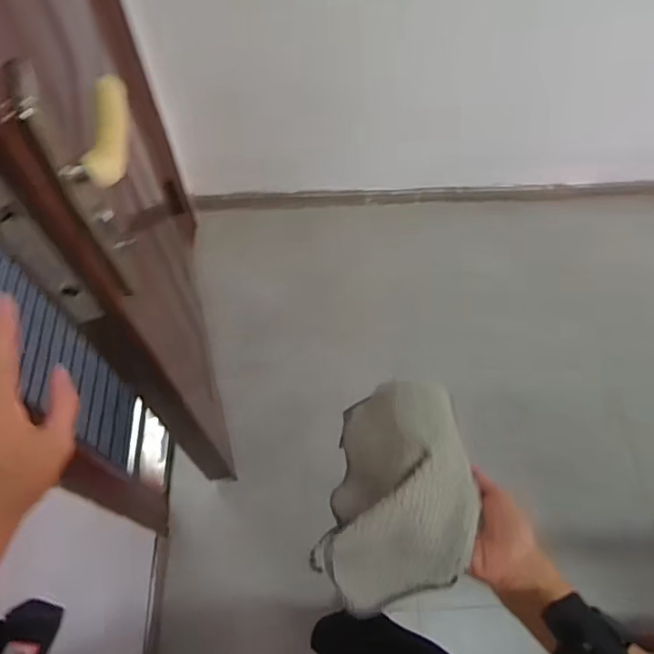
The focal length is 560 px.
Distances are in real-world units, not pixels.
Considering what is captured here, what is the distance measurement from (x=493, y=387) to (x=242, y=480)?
2.412 feet

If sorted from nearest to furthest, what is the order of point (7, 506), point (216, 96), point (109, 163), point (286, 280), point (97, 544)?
point (7, 506) → point (109, 163) → point (97, 544) → point (216, 96) → point (286, 280)

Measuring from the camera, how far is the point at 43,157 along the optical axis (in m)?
0.454

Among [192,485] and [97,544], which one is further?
[192,485]

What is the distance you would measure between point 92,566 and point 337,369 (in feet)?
2.503

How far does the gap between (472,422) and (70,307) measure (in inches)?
48.14

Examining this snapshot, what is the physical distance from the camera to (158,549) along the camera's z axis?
1333mm

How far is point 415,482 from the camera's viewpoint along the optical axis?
1.491 feet

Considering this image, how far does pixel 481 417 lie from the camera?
154.6cm

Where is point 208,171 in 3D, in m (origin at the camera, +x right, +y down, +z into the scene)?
(-0.322, -0.423, 1.514)

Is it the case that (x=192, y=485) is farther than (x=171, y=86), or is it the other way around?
(x=192, y=485)

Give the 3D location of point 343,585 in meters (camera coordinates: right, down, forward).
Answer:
(0.014, 0.217, 0.467)

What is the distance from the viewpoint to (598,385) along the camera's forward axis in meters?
1.411

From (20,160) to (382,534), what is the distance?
415 millimetres

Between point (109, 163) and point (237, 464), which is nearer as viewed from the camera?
point (109, 163)

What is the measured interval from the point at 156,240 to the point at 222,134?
1.241 ft

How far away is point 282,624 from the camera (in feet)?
4.920

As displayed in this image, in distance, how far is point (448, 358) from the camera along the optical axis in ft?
5.046

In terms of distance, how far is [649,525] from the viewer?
1361 mm

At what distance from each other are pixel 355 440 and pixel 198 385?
86.6 cm

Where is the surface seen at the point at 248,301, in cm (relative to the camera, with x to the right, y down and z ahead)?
(-21.3, -7.0, 151.2)

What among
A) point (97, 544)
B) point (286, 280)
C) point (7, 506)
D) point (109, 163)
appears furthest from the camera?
point (286, 280)

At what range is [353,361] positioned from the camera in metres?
1.569
